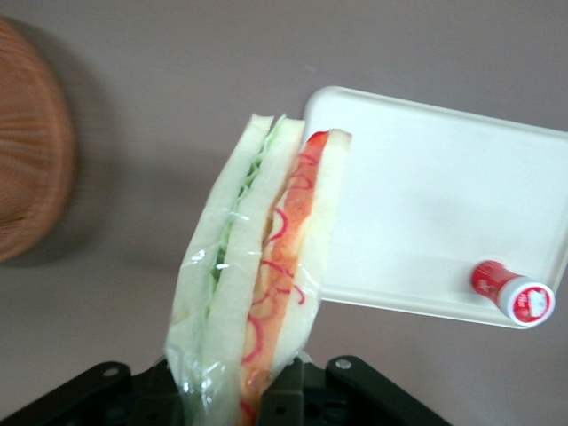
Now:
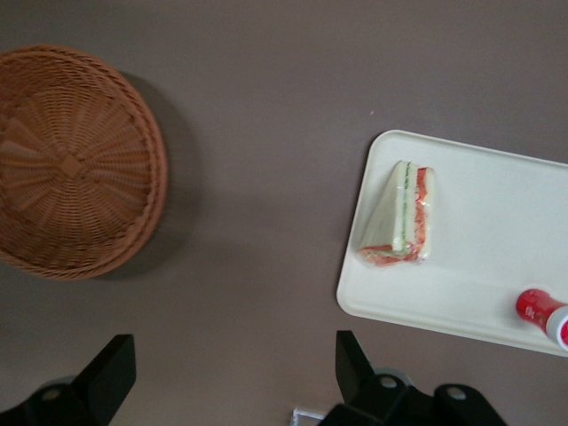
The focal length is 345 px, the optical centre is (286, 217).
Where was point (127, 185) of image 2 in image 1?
[28, 157]
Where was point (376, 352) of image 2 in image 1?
[324, 334]
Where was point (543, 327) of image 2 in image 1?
[496, 300]
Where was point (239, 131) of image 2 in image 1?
[158, 91]
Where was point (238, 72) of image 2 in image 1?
[152, 20]
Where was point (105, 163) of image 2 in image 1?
out of view
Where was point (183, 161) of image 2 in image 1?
[95, 128]
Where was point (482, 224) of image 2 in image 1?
[434, 193]
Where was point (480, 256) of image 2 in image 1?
[432, 227]
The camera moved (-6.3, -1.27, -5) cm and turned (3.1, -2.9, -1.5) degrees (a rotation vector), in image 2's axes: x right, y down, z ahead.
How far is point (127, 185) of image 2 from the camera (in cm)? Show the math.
Match in image 1: (28, 157)
Lens distortion: small
Corrected for the turn = (28, 157) rotated by (-3.1, 2.9, 1.5) degrees = (58, 172)
Shift in x = 58 - 127 = -69 px
Pixels from centre = 58 - 286 = -228 px
Depth = (focal length * move right - pixels from centre * move ahead) / shift = (345 * (-6.3) - (-228) * (-5)) / (-69) = (-2173.5 - 1140) / (-69) = -3313.5 / (-69) = 48.0 cm
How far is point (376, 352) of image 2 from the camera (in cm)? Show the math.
Match in image 1: (324, 334)
Lens distortion: small
Corrected for the turn = (324, 334) rotated by (-3.1, 2.9, 1.5) degrees = (339, 357)
Shift in x = 339 - 376 = -37 px
Pixels from centre = 339 - 286 = 53 px
Depth = (focal length * move right - pixels from centre * move ahead) / shift = (345 * (-6.3) - 53 * (-5)) / (-37) = (-2173.5 - (-265)) / (-37) = -1908.5 / (-37) = 51.6 cm
